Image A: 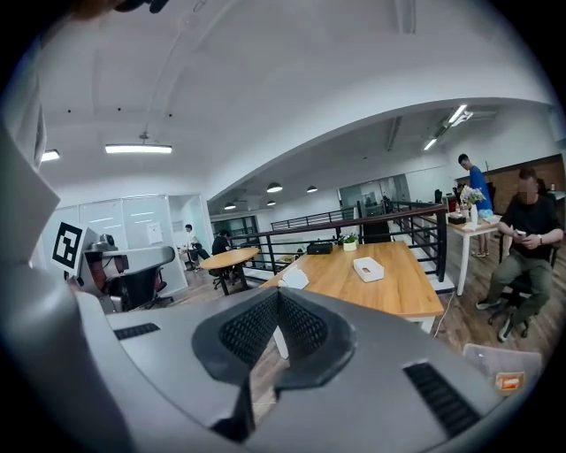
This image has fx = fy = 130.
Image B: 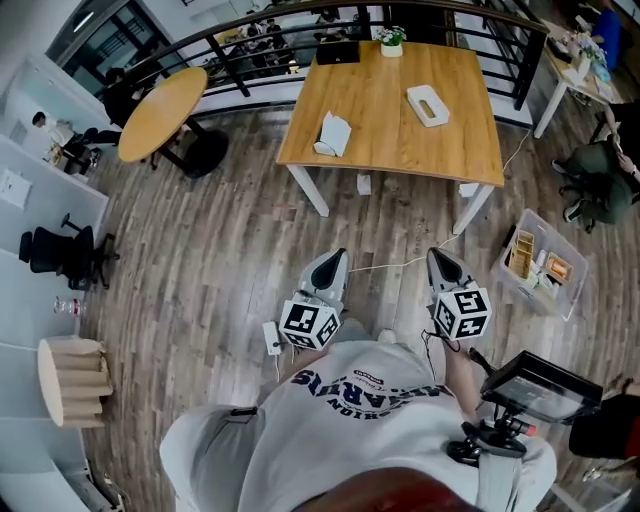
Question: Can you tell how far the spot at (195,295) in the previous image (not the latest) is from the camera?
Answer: 235 centimeters

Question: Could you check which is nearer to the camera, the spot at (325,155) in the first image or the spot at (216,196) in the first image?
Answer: the spot at (216,196) in the first image

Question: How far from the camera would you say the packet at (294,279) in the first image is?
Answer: 76 centimeters

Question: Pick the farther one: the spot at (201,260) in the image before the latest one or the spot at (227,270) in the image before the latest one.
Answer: the spot at (201,260) in the image before the latest one

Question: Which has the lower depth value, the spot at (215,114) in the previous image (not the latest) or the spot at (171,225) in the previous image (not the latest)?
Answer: the spot at (215,114) in the previous image (not the latest)

